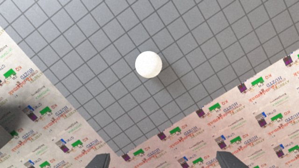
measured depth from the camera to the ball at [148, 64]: 385 millimetres
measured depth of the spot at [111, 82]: 455 millimetres
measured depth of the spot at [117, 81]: 454 millimetres
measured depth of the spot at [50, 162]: 1609 millimetres
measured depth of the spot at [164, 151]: 1589 millimetres
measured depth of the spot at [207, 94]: 468 millimetres
